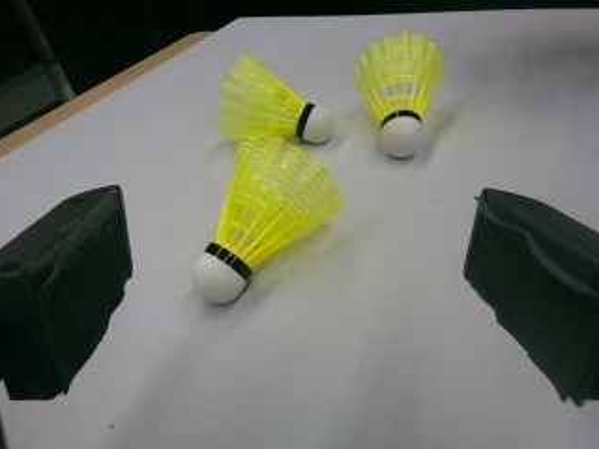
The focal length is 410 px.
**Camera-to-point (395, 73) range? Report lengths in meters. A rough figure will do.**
0.28 m

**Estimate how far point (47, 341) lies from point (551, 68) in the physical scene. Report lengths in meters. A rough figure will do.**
0.41 m

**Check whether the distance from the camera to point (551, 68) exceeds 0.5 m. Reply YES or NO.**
NO

